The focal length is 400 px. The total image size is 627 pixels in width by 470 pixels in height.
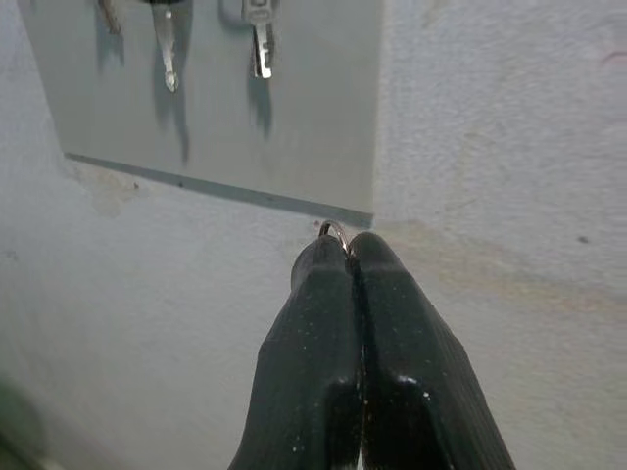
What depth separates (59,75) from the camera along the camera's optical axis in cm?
31.0

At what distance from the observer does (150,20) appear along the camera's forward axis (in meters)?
0.24

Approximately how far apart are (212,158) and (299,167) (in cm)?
6.8

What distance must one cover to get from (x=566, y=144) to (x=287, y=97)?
0.13 metres

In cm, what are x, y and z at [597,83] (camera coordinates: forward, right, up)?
(14.7, 10.7, 5.5)

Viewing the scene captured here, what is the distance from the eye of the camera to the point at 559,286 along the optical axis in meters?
0.18

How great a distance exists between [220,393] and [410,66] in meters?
0.35

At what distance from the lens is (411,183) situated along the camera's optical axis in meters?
0.20

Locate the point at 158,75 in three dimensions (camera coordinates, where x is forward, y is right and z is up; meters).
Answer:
(0.252, -0.098, 0.098)

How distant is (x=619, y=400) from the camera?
7.60 inches

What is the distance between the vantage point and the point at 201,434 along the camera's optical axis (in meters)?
0.46

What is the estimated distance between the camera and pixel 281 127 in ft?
0.73

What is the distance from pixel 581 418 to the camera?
20.7 centimetres

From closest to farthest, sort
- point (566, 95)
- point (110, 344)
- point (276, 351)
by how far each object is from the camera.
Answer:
point (276, 351) < point (566, 95) < point (110, 344)

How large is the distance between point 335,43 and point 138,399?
51.0 centimetres

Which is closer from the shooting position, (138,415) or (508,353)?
(508,353)

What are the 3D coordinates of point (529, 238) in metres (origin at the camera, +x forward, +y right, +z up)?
(0.182, 0.101, -0.004)

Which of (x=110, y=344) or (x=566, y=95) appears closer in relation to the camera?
(x=566, y=95)

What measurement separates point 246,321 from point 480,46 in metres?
0.25

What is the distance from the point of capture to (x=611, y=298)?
0.573 feet

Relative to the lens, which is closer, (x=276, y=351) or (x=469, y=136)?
(x=276, y=351)

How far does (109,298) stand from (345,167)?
13.53 inches

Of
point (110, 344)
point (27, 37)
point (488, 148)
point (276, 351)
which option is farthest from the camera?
point (110, 344)
